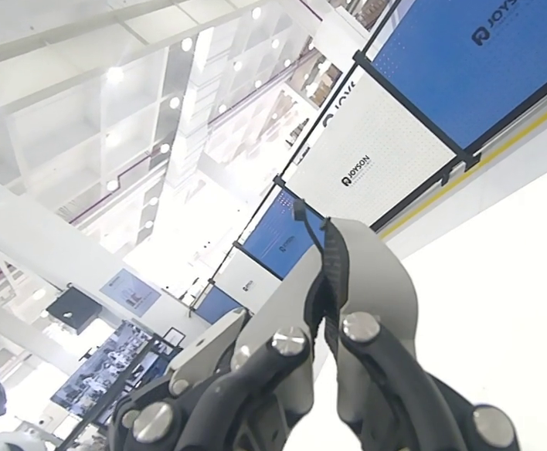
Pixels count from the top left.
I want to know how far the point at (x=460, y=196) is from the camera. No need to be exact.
Estimated at 208 centimeters.
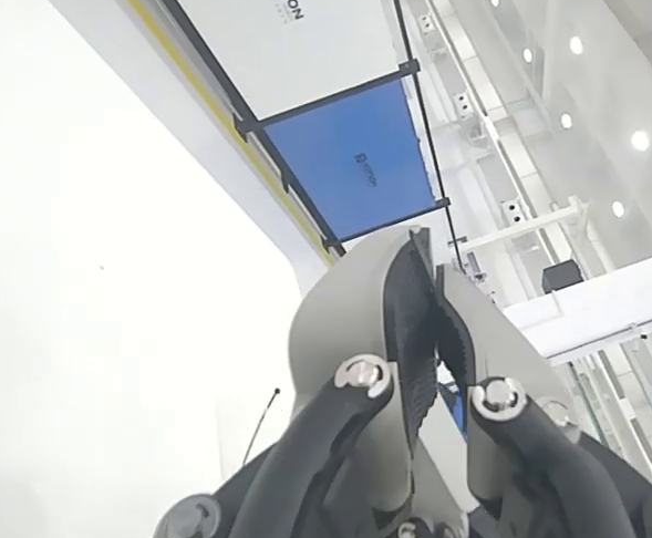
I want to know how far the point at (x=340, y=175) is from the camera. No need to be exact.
Estimated at 325 centimeters.
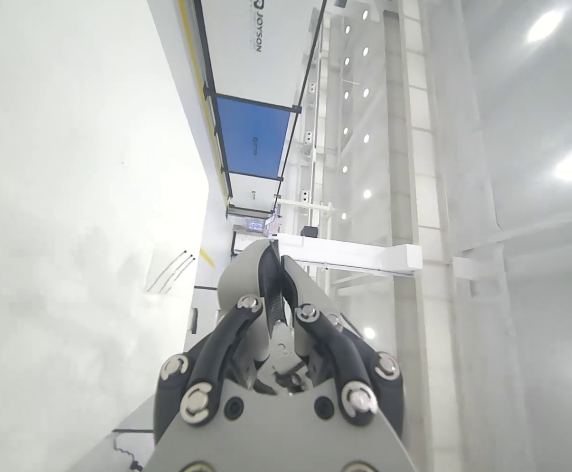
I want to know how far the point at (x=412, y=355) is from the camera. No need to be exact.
Estimated at 309 centimeters.
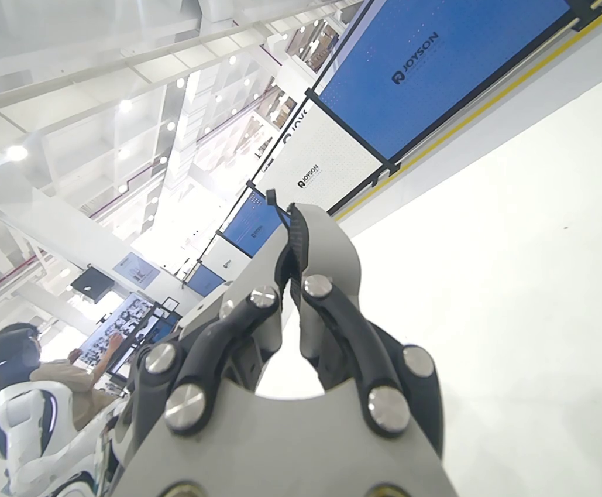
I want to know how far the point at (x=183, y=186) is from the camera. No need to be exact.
Estimated at 802 centimeters.
